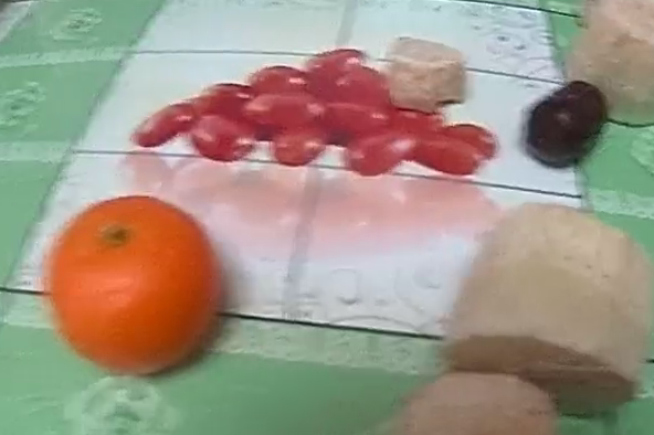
To grab the tangerine at 136,287 from the side while staying clear of the pale sugarcane chunk at 552,307, approach from its left or right side, camera's view?
Answer:
left
If the image is turned a quarter turn counterclockwise, does the tangerine at 136,287 end up lower or higher than the pale sugarcane chunk at 552,307?
Answer:
lower
